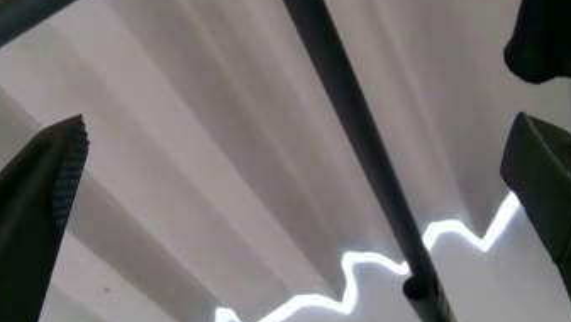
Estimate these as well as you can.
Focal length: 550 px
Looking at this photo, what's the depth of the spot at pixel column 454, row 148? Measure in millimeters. 1157 millimeters
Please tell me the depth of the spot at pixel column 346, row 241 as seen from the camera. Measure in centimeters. 127.2 centimeters
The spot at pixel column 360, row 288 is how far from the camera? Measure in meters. 1.282 meters
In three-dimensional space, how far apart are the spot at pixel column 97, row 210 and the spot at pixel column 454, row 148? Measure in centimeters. 72.4 centimeters
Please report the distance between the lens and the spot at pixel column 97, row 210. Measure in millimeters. 1018 millimeters
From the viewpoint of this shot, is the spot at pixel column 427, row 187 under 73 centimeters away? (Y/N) N
